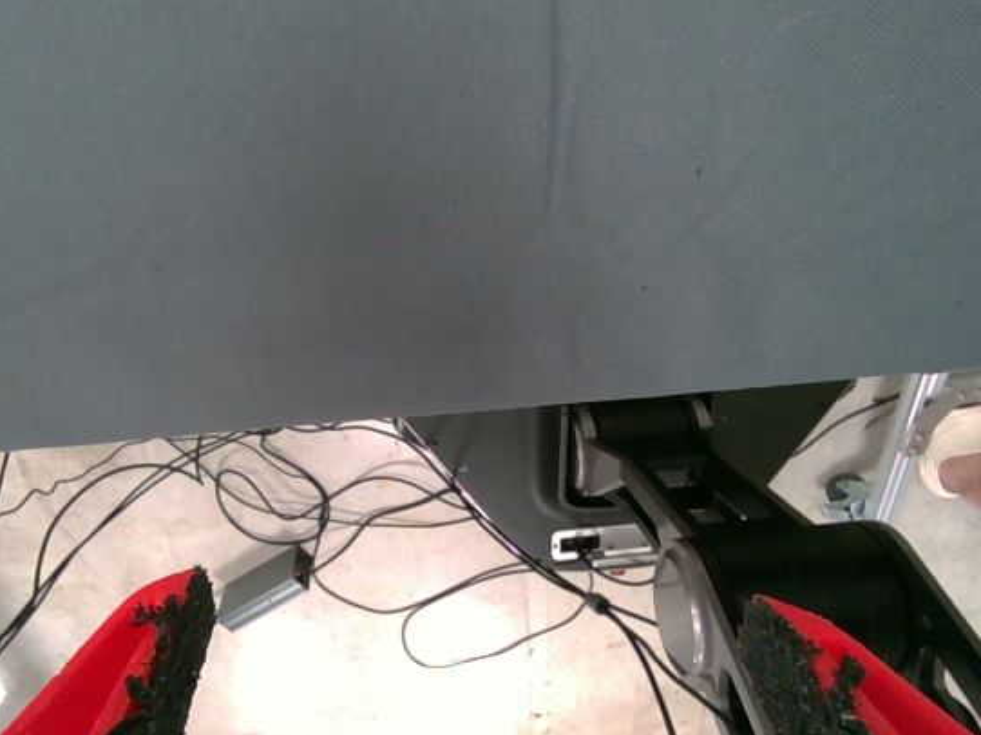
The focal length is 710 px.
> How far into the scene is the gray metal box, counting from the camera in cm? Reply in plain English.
The depth is 140.9 cm.
